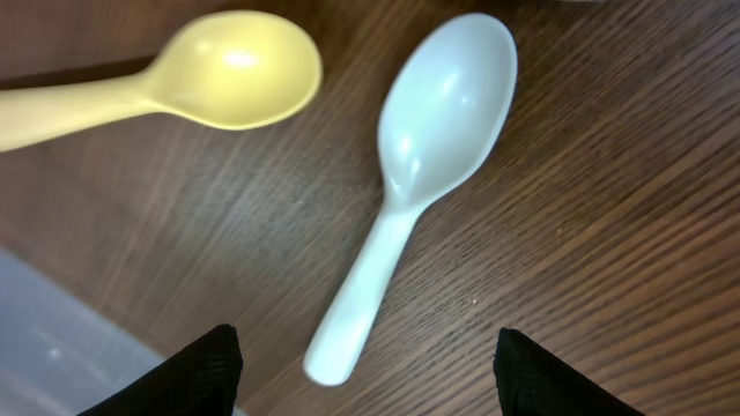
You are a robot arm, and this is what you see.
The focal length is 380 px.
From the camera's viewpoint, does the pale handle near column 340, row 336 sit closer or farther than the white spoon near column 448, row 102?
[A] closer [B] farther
B
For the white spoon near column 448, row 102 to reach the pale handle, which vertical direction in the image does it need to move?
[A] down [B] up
A
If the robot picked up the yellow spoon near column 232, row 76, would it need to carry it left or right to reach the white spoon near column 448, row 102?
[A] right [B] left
A
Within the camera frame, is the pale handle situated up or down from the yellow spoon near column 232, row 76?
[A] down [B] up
A
